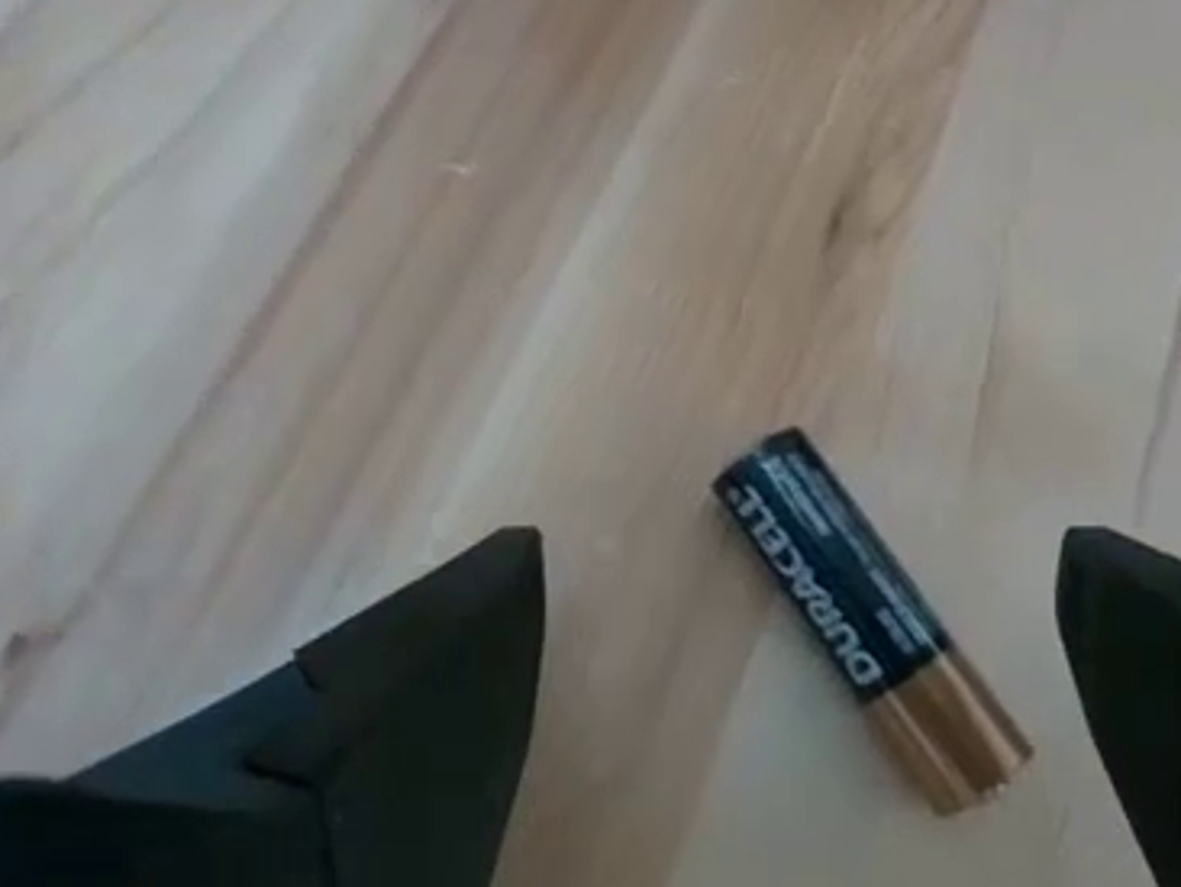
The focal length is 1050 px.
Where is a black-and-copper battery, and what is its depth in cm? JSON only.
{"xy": [869, 617], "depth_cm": 12.2}
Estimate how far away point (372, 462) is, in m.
0.131
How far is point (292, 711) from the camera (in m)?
0.068
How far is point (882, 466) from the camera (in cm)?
14.1
